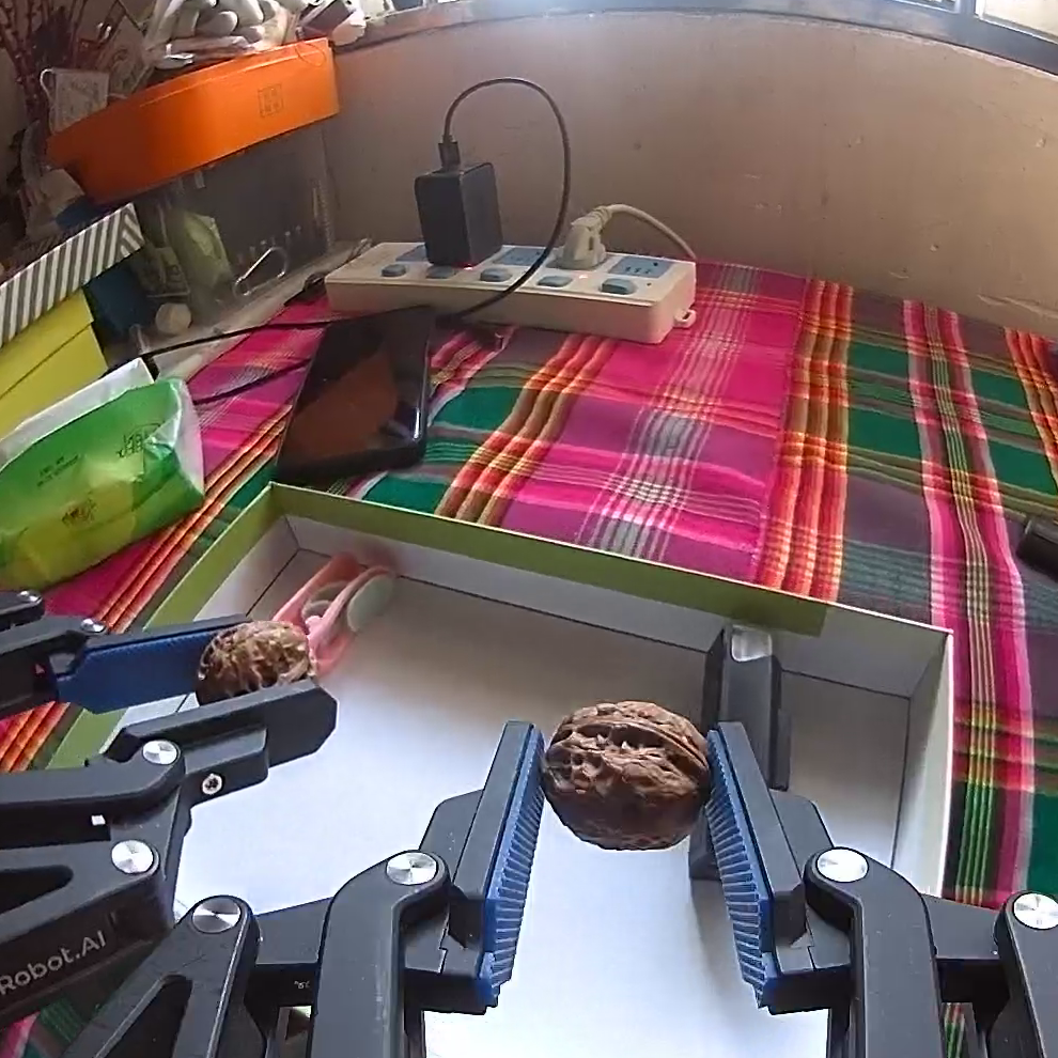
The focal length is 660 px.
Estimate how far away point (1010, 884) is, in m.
0.149
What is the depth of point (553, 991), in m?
0.140
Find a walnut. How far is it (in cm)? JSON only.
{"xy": [624, 768], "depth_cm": 10.3}
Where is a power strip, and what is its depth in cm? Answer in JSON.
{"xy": [631, 296], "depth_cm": 34.2}
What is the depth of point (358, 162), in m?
0.483
